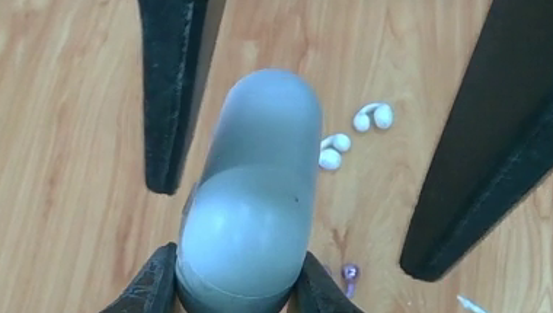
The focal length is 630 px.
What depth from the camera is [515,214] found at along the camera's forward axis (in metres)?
0.42

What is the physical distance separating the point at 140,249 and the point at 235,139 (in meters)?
0.35

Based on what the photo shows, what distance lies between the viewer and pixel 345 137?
45.8 centimetres

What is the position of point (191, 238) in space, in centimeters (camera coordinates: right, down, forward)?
(-1.6, 1.5, 11.6)

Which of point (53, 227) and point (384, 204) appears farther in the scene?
point (53, 227)

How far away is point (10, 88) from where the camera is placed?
1.830 feet

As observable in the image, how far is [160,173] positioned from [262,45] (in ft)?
1.35

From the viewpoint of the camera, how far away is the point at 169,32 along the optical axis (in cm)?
9.6

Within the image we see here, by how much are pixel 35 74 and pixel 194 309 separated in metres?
0.49

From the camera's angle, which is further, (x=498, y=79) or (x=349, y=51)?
(x=349, y=51)

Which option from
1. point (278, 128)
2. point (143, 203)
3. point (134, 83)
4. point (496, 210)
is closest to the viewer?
point (496, 210)

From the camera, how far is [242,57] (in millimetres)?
516

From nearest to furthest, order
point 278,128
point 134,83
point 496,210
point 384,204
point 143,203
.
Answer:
point 496,210 < point 278,128 < point 384,204 < point 143,203 < point 134,83

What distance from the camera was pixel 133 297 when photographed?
10.6 centimetres

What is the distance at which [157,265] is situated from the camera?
126 mm

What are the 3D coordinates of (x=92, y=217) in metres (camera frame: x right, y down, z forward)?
(-0.144, 0.048, 0.484)

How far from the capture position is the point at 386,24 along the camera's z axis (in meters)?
0.50

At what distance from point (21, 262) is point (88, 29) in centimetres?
21.7

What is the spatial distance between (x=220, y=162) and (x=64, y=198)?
40.3cm

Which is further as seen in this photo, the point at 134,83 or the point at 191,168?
the point at 134,83

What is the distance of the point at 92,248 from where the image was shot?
0.47 meters

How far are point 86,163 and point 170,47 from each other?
0.43 meters

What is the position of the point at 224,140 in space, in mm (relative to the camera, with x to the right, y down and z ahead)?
(-11, -3, 134)
